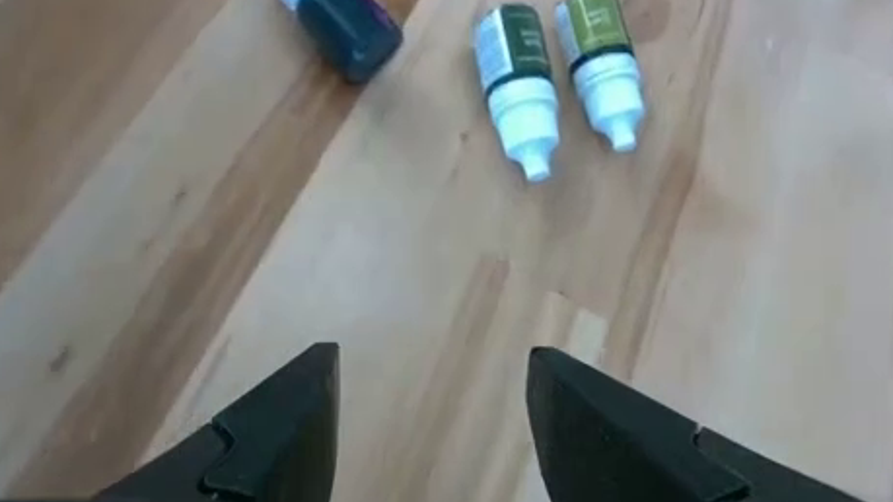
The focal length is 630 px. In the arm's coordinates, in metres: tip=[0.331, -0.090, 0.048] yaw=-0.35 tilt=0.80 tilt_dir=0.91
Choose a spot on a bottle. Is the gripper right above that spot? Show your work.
Bottle: pixel (351, 28)
Going straight down, the gripper lands at: (378, 419)
Gap right in the picture ≈ -0.014 m
Gap up in the picture ≈ 0.096 m
Picture right, in the arm's axes = (cos(yaw), sin(yaw)) = (cos(-0.35), sin(-0.35)) = (0.939, -0.343)
Picture up, in the arm's axes = (-sin(yaw), cos(yaw)) = (0.343, 0.939)
Move = gap right × picture right + gap up × picture up = -0.014 × (0.939, -0.343) + 0.096 × (0.343, 0.939) = (0.020, 0.095) m
Goal = tip + move = (0.331, -0.090) + (0.020, 0.095) = (0.351, 0.005) m
Length of the move = √(0.020² + 0.095²) = 0.097 m
Lined up (within 0.02 m)? 0.097 ≥ 0.02, so no
